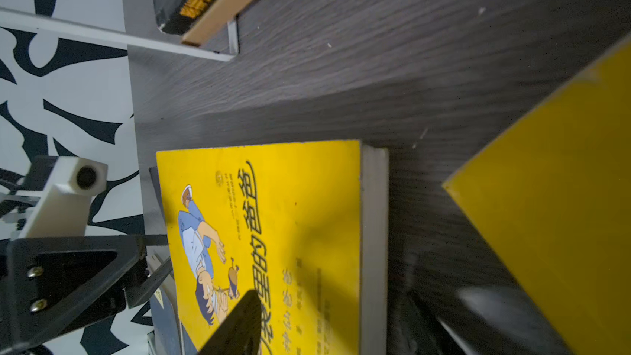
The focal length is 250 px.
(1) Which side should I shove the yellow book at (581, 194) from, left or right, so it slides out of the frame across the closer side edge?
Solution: Left.
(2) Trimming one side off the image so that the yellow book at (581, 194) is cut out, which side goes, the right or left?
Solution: Right.
